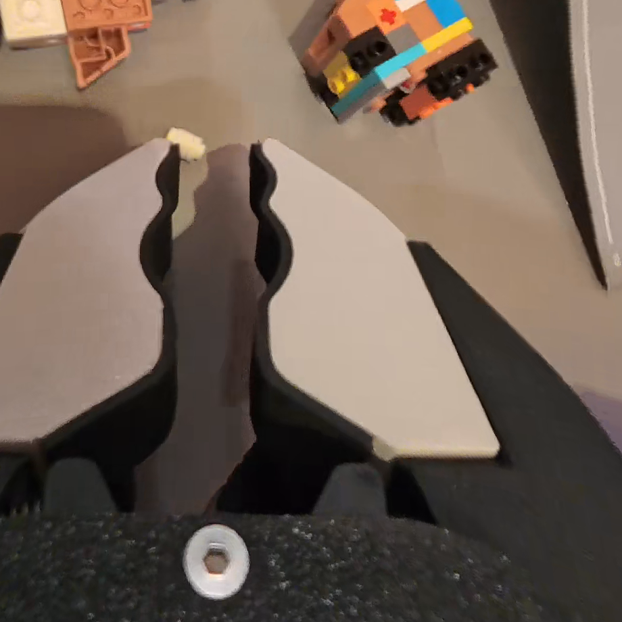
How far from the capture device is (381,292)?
90 mm

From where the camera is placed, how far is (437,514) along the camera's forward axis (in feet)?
0.222

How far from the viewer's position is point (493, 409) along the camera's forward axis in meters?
0.078

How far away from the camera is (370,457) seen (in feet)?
0.235

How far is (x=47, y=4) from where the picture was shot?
11.9cm

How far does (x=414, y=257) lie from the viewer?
97 millimetres

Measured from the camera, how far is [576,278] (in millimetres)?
194

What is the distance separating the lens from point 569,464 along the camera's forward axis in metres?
0.074

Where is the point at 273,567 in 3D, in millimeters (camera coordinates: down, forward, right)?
(22, 57, -4)

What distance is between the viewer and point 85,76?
136 mm
